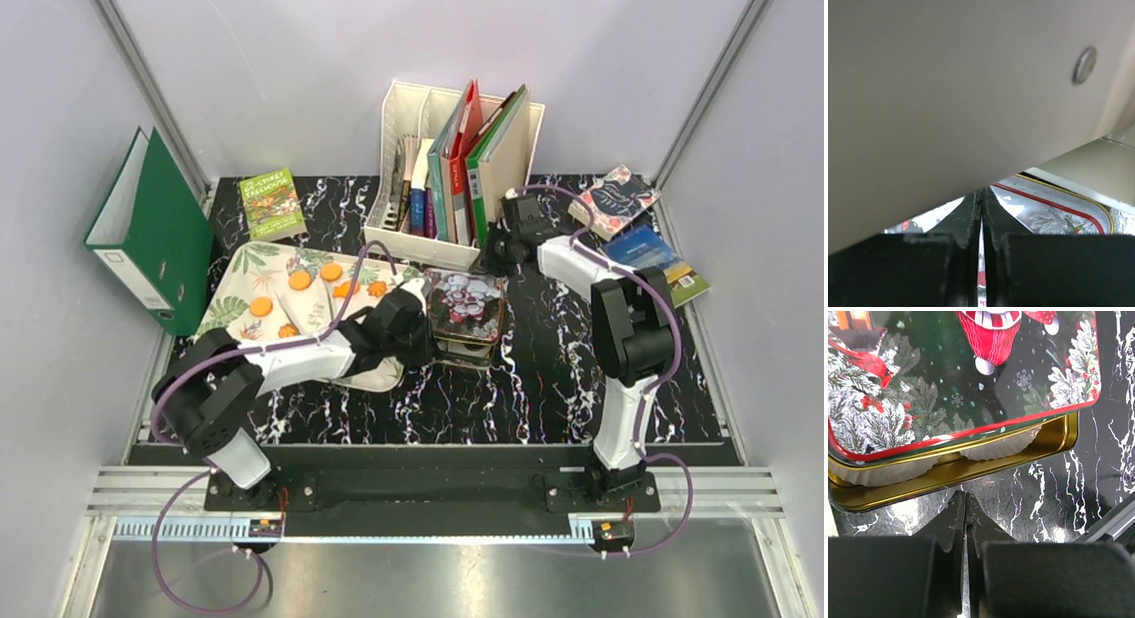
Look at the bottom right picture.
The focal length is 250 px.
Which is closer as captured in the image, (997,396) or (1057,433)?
(997,396)

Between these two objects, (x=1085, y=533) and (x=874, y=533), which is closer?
(x=874, y=533)

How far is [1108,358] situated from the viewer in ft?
0.911

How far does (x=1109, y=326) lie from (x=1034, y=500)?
200 mm

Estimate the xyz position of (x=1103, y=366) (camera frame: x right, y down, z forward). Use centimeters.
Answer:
(13.3, -10.7, 27.7)

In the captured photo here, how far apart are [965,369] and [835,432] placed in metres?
0.061

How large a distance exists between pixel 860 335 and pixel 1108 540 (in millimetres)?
380

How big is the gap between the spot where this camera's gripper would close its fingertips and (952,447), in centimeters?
4.6

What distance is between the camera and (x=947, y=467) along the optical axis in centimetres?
15.6

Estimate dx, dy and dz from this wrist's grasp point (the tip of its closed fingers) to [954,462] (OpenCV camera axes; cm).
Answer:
(-0.9, -2.2, 1.5)

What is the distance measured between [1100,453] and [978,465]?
0.204 m

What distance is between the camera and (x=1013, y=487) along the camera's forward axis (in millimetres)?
238

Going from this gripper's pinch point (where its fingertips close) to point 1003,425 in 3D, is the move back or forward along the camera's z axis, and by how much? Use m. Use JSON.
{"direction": "back", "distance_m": 0.025}

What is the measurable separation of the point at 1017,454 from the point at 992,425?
62 millimetres

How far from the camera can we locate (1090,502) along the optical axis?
31.3 centimetres

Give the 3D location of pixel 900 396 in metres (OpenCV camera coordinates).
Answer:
(-0.032, -0.026, 0.095)

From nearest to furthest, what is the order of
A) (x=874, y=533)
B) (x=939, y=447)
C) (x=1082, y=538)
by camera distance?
(x=939, y=447) → (x=874, y=533) → (x=1082, y=538)

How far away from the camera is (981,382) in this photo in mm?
117

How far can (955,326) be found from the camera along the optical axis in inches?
4.32

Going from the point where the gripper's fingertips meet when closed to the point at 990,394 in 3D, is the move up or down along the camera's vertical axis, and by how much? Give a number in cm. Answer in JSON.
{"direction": "up", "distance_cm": 5.4}

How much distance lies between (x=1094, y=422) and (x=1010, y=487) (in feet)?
0.432

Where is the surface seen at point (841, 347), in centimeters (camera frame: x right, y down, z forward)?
(-4.8, -4.0, 8.4)

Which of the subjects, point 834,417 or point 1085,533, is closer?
point 834,417

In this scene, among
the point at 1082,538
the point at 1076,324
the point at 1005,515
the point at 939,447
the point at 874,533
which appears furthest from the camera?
the point at 1082,538

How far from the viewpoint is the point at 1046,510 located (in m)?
0.271

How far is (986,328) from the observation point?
0.118 meters

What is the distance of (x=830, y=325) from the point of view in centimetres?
8.2
